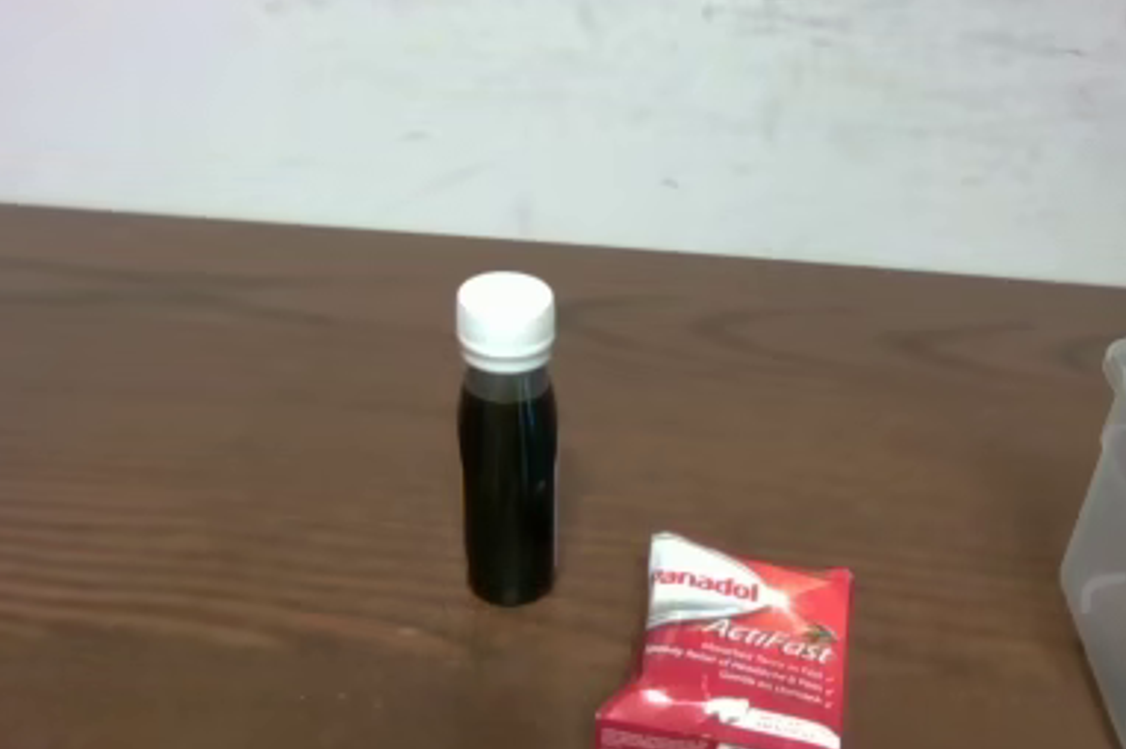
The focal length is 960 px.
The physical width of the white cap at pixel [505, 302] comes out to 28mm.
The scene depth at the white cap at pixel [505, 302] is 284mm.
A string stretched from the white cap at pixel [505, 302] to the red Panadol packet at pixel [720, 729] would measure 139mm.
The red Panadol packet at pixel [720, 729] is at a depth of 266mm.
